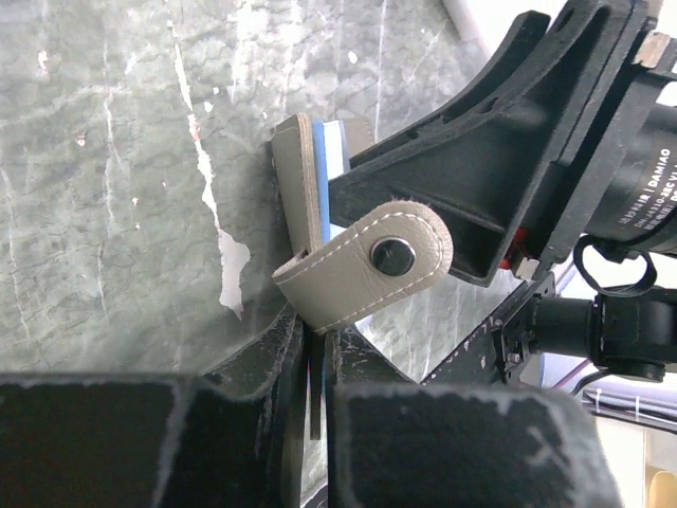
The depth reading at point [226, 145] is 181 mm.
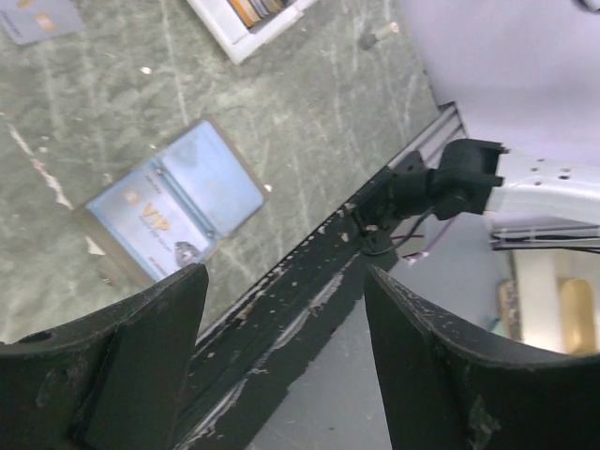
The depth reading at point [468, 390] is 67 mm.
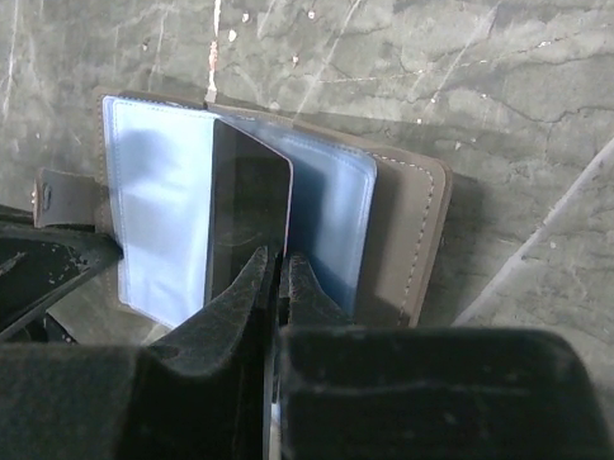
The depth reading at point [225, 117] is 165 mm.
